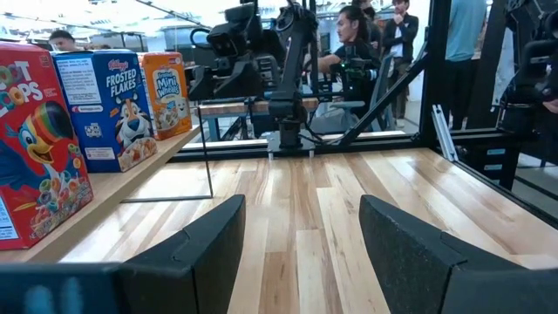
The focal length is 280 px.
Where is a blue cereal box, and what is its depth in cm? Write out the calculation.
Position in the image: (99, 74)
Opposite edges: (94, 52), (122, 171)
Size in the image = sqrt((122 - 94)^2 + (171 - 52)^2) = 122 px
Physical size ≈ 11.8 cm
Distance from the camera = focal length * physical size / size in the image = 280 * 11.8 / 122 = 27.1 cm
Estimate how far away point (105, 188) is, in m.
0.26
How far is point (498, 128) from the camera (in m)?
0.78
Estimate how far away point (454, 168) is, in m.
0.61
